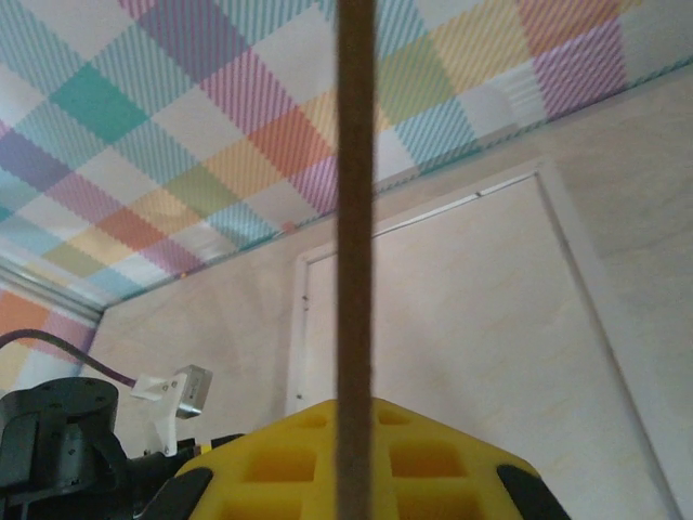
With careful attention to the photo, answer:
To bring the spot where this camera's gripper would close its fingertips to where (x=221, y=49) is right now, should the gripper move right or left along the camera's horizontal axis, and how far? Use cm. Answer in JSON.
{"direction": "left", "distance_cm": 13.7}

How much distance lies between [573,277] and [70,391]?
43.6cm

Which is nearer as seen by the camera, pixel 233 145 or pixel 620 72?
pixel 620 72

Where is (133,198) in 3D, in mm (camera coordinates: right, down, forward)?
(-328, -99, 668)

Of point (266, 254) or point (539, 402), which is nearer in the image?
point (539, 402)

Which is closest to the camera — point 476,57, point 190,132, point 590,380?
point 590,380

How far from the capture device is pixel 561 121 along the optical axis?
511 mm

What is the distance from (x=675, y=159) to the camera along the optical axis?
1.344ft

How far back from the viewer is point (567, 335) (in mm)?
379

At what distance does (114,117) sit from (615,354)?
0.621 metres

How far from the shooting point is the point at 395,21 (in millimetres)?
444

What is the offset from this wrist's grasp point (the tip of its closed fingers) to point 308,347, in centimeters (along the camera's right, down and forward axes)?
(-4.3, 7.2, 44.1)

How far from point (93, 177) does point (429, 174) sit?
495 millimetres

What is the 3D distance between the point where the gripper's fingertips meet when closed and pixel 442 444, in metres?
0.028

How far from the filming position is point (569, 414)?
1.137 ft

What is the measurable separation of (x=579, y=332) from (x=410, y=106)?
1.045 feet

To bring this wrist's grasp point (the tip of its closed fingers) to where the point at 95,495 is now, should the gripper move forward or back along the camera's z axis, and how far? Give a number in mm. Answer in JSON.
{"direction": "forward", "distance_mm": 211}

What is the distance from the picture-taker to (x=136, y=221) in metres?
0.710

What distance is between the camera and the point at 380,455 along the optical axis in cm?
6.7

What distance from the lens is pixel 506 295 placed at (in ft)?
1.415

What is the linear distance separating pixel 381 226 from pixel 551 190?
21.3 centimetres

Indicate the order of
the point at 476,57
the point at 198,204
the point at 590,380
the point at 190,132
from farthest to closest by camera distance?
the point at 198,204 > the point at 190,132 > the point at 476,57 > the point at 590,380

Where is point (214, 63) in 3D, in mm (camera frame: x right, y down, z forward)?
(-146, -229, 489)

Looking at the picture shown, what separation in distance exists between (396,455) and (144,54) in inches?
21.49

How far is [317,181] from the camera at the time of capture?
2.050 feet

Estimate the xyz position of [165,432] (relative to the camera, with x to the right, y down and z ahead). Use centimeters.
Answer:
(-15.3, 14.8, 36.6)

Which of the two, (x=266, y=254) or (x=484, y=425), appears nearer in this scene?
(x=484, y=425)
